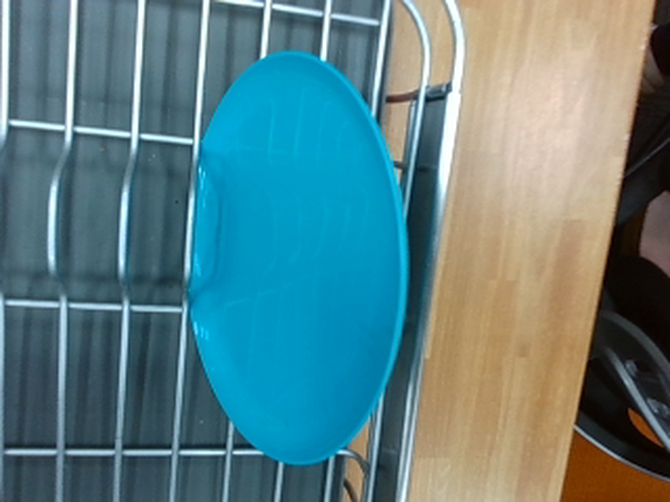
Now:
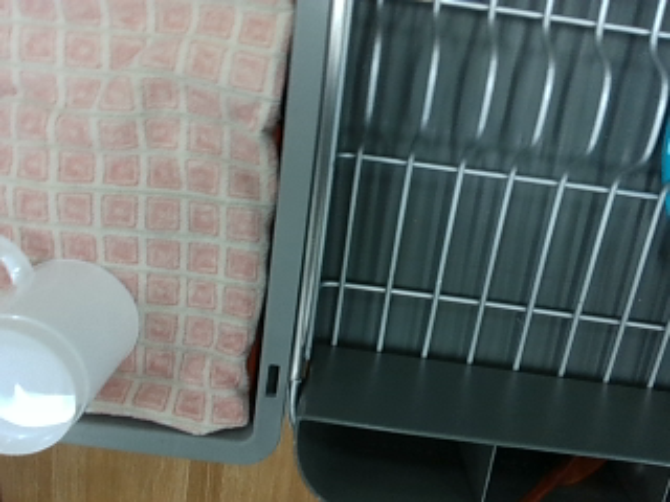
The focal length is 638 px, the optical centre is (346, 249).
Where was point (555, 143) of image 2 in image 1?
[69, 259]
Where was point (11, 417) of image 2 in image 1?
out of view
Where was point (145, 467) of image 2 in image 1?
out of view
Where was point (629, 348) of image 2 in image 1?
[202, 479]
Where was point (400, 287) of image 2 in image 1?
out of view
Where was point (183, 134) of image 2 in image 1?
out of view
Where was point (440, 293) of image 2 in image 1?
out of view
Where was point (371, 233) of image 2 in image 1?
out of view
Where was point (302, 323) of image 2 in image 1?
out of view
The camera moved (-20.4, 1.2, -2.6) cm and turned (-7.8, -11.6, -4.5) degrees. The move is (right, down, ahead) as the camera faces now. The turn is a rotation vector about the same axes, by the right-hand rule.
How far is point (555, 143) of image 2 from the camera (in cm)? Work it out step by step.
In image 1: (69, 259)
Lens distortion: small
Corrected for the turn = (69, 259) rotated by (7.8, 11.6, 4.5) degrees = (214, 158)
Shift in x = 214 - 555 = -341 px
Pixels from centre = 214 - 346 = -132 px
Depth = (focal length * move right - pixels from centre * move ahead) / shift = (638 * (-20.4) - (-132) * (-2.6)) / (-341) = (-13015.2 - 343.2) / (-341) = -13358.4 / (-341) = 39.2 cm
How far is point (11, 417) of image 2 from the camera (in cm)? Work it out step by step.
In image 1: out of view, so can't triangulate
Depth ≈ 29.6 cm
